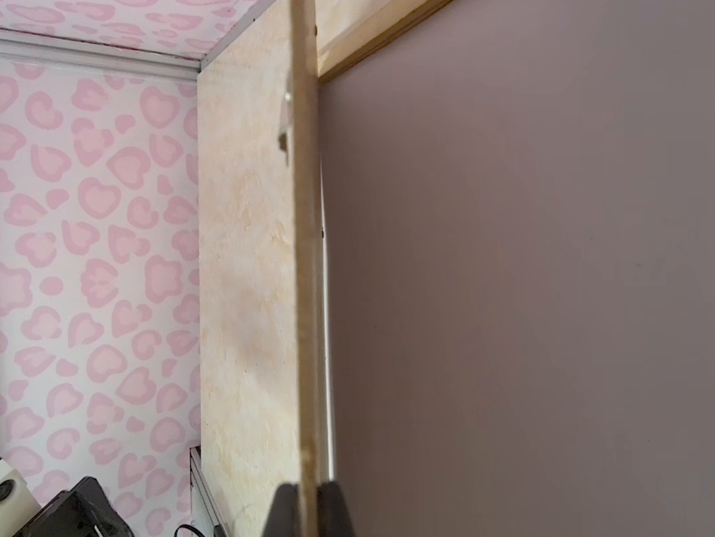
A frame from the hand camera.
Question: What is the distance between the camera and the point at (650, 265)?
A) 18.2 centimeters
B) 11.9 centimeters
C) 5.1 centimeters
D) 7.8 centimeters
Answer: A

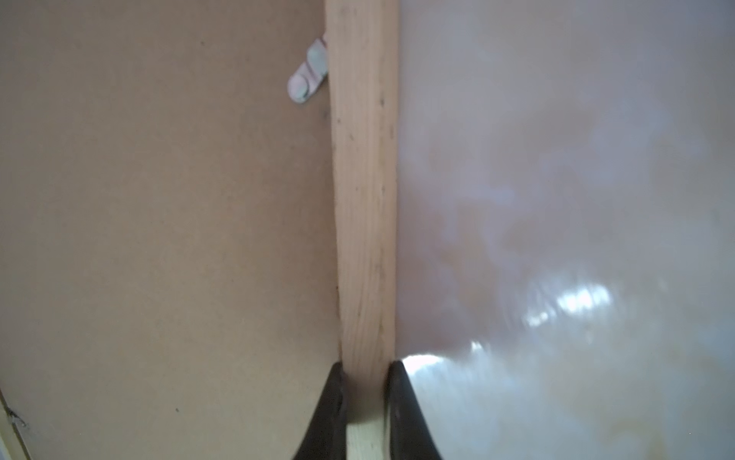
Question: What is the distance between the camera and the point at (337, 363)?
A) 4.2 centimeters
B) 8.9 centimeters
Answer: B

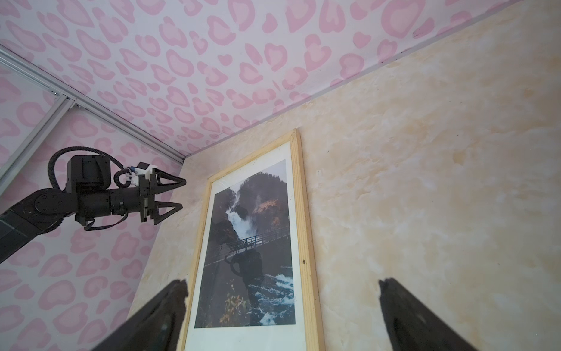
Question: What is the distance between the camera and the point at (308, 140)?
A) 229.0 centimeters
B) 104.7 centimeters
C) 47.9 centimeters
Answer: C

